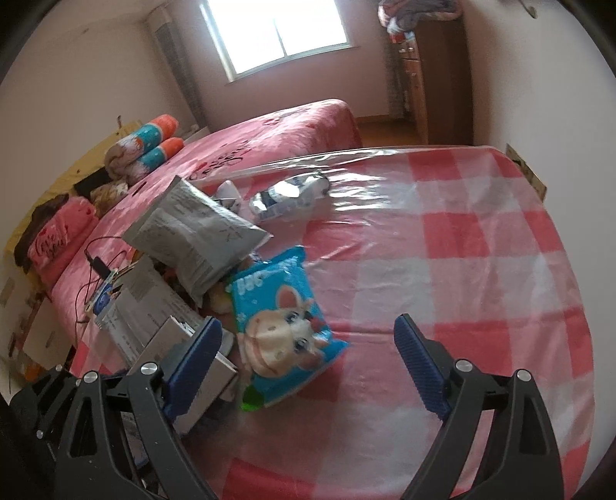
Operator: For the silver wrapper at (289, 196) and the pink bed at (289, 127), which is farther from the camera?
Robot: pink bed
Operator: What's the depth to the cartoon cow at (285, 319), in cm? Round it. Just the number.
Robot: 14
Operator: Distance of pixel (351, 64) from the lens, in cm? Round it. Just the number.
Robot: 171
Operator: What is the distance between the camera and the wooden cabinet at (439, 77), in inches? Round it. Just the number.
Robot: 34
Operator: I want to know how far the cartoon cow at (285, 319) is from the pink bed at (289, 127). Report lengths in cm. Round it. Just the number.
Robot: 96
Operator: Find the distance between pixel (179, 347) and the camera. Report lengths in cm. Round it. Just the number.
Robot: 8
